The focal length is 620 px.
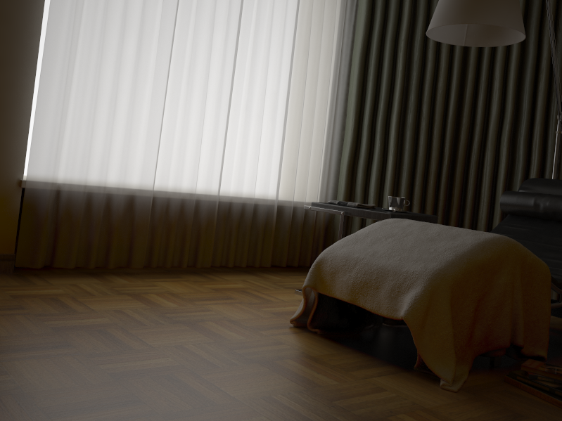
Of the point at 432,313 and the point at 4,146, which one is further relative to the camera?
the point at 4,146

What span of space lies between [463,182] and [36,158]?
9.35ft

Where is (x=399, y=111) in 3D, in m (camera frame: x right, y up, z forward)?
(0.82, 0.69, 4.27)

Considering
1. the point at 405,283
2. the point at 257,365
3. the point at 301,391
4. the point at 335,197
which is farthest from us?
the point at 335,197

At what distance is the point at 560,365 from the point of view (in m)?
2.66

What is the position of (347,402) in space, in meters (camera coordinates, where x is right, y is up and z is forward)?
(0.20, -0.57, 1.92)

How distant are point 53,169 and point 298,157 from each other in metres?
1.69

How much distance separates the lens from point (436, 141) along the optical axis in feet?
14.1

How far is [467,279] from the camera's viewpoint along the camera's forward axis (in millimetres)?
2336

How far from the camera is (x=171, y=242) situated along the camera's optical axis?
3.63 m

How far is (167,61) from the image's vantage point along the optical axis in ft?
11.4

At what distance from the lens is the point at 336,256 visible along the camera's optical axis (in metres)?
2.60

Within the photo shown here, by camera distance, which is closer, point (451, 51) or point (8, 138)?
point (8, 138)

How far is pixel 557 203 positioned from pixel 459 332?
129 cm

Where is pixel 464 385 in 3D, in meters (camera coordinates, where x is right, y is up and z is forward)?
(0.63, -0.60, 2.23)

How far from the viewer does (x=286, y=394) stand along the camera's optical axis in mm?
1925

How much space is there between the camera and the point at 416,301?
2218 mm

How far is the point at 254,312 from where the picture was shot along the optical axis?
295 cm

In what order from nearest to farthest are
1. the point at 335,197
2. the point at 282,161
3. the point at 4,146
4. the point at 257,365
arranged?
the point at 257,365, the point at 4,146, the point at 282,161, the point at 335,197

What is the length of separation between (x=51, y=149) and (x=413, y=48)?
2530 millimetres

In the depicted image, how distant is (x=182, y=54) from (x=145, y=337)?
5.96 feet

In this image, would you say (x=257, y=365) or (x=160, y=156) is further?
(x=160, y=156)

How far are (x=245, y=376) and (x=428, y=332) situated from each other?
26.2 inches
